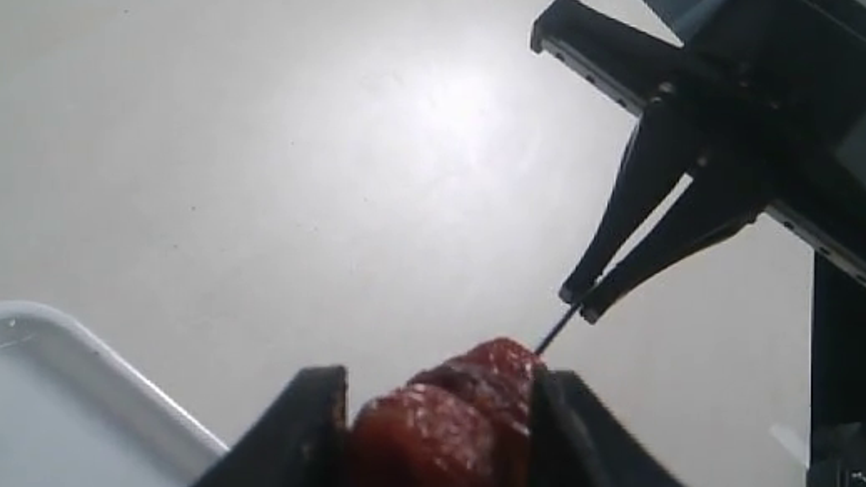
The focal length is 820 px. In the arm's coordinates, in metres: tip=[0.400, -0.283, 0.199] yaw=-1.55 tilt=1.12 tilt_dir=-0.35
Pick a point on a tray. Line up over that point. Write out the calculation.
Tray: pixel (45, 447)
Where the gripper would land: (448, 428)
Gap right in the picture ≈ -0.010 m
Gap up in the picture ≈ 0.060 m (measured parallel to the ground, though from here the point appears below the landing spot)
Picture right, in the arm's axes = (cos(yaw), sin(yaw)) = (cos(-1.55), sin(-1.55)) = (0.021, -1.000)
Picture up, in the arm's axes = (-sin(yaw), cos(yaw)) = (1.000, 0.021)
Move = gap right × picture right + gap up × picture up = -0.010 × (0.021, -1.000) + 0.060 × (1.000, 0.021) = (0.060, 0.011) m
New position = tip + move = (0.400, -0.283) + (0.060, 0.011) = (0.460, -0.272) m
Distance to move = √(0.060² + 0.011²) = 0.061 m
Lined up to begin with (within 0.02 m)? 0.061 ≥ 0.02, so no
